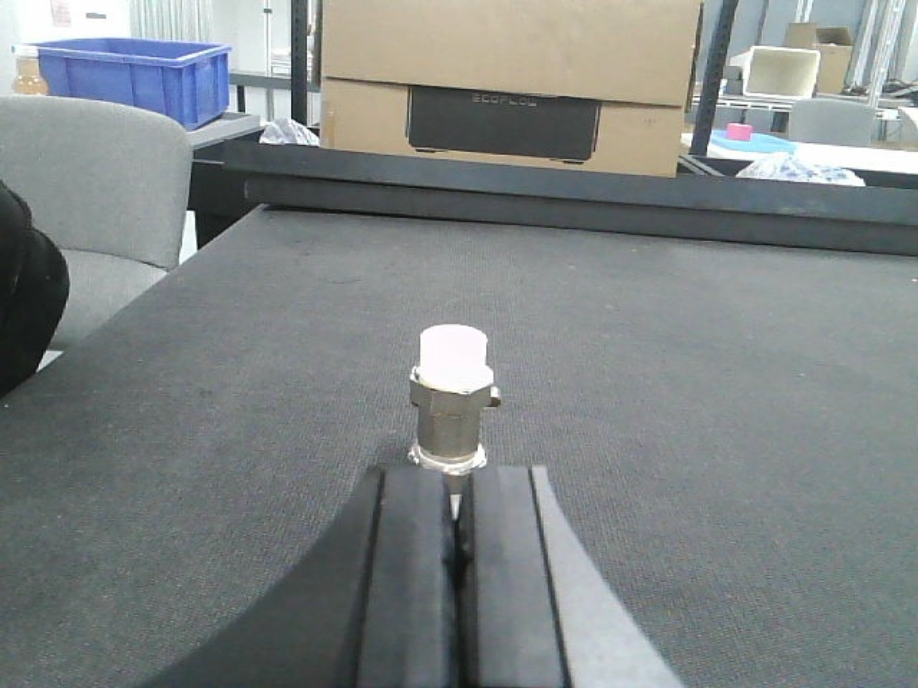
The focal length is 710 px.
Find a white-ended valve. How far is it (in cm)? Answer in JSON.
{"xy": [453, 387], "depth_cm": 33.5}
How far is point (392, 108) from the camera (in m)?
0.920
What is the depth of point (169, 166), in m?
1.106
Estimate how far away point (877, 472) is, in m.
0.421
